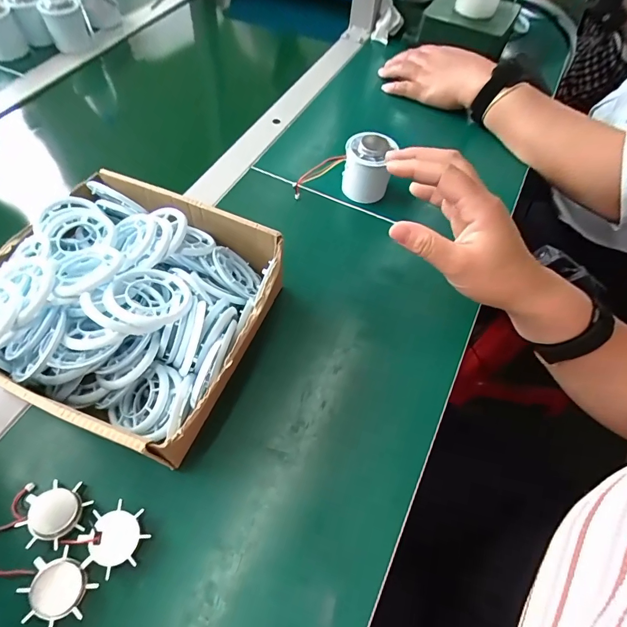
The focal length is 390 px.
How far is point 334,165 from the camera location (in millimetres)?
434

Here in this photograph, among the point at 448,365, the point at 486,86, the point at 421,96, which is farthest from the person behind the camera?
the point at 421,96

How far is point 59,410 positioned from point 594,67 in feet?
4.646

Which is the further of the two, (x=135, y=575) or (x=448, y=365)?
(x=448, y=365)

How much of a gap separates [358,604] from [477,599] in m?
0.196

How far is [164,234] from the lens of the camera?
30.4 cm

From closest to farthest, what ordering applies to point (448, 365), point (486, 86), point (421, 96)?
point (448, 365), point (486, 86), point (421, 96)

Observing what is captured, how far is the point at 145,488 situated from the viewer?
26.6 centimetres

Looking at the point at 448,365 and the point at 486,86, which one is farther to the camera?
the point at 486,86

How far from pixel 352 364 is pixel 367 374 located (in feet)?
0.052

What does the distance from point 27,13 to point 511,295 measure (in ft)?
2.433

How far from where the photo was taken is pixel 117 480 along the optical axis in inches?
10.57

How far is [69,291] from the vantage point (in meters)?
0.255

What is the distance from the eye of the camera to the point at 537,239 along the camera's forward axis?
67.2cm

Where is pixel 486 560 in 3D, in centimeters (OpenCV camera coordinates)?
(17.1, 24.7, 38.0)

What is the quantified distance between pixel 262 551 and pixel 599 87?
1.403m

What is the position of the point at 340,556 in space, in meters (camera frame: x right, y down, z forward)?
(0.019, 0.171, 0.263)

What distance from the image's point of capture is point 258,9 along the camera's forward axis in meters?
0.773

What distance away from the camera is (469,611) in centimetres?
36.6

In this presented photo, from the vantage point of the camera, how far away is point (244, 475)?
0.924ft

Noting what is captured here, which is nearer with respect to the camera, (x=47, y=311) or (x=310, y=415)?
(x=47, y=311)

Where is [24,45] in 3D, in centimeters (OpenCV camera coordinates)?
(-43.8, -40.4, 58.3)

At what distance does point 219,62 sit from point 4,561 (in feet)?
3.147
